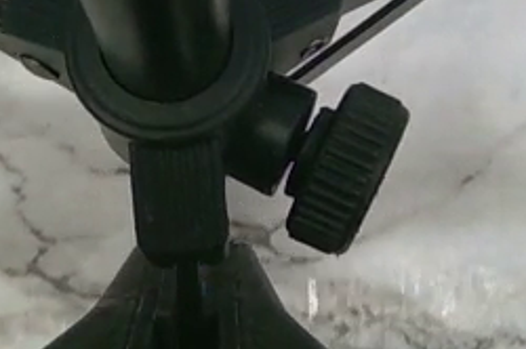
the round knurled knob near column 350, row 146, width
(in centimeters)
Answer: That'd be about 1.3cm.
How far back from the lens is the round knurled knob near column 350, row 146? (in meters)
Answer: The depth is 0.127m.
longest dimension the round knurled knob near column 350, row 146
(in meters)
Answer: 0.026m end to end.
